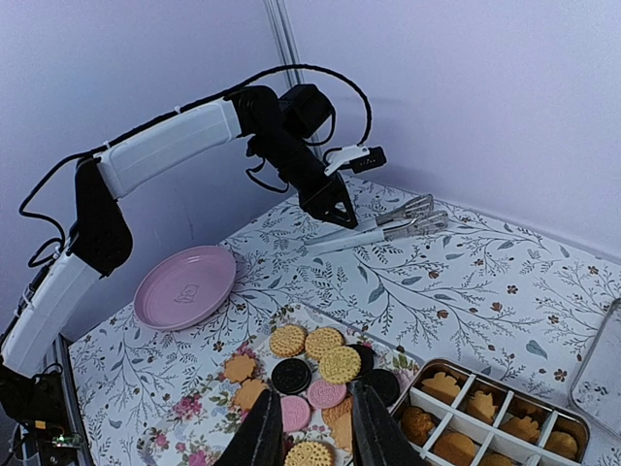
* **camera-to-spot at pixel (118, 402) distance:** 37 cm
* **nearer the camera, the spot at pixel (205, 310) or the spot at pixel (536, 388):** the spot at pixel (536, 388)
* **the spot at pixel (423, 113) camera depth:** 54 cm
